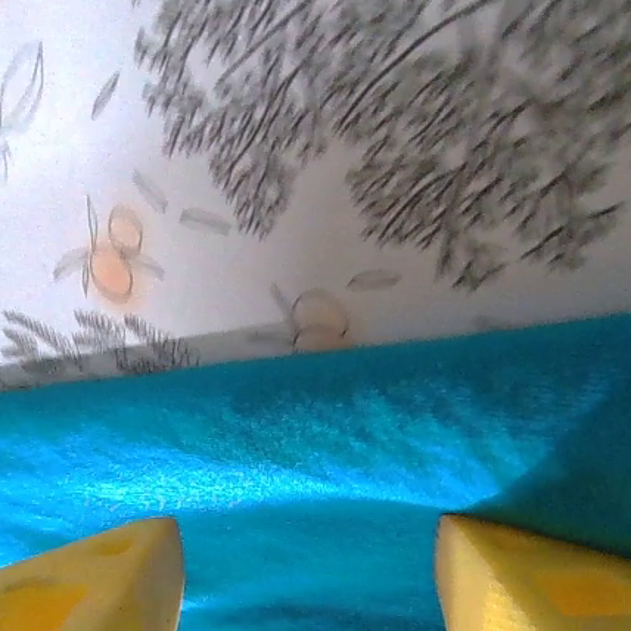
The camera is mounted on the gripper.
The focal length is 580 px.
I need to line up with the cloth at <615, 434>. How far sideways?
a: 1.4 inches to the left
b: 1.4 inches to the right
b
